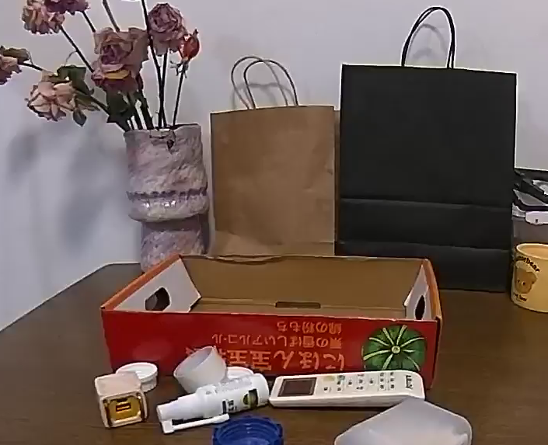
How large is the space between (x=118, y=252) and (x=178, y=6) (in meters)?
0.460

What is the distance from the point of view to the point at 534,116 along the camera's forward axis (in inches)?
33.64

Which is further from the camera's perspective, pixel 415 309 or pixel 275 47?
pixel 275 47

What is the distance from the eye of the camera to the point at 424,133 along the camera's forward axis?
0.797 m

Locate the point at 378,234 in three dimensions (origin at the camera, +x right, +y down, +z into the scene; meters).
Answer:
(0.150, 0.015, 0.832)

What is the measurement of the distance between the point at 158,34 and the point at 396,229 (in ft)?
1.432

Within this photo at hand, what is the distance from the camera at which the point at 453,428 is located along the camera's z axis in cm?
36.5

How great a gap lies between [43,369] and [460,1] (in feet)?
2.591

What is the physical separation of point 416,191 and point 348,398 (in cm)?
42.2

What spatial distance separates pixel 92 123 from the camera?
1023 mm

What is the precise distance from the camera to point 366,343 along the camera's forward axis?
0.503 m

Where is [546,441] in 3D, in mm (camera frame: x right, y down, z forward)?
(222, 169, 406)

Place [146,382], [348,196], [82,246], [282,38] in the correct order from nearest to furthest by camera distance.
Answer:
[146,382] < [348,196] < [282,38] < [82,246]

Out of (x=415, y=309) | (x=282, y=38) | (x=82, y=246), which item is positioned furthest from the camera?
(x=82, y=246)

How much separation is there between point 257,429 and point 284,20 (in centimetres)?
69.9

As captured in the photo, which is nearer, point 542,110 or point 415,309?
point 415,309

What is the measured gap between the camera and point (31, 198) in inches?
42.54

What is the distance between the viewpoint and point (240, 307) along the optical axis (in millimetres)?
746

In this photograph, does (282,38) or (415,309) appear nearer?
(415,309)

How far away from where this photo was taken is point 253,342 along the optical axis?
0.523 m

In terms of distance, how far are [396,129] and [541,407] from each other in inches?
18.06

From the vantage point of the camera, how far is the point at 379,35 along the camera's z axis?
0.885 meters

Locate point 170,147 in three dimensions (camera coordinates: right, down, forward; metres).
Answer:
(-0.156, -0.119, 0.873)
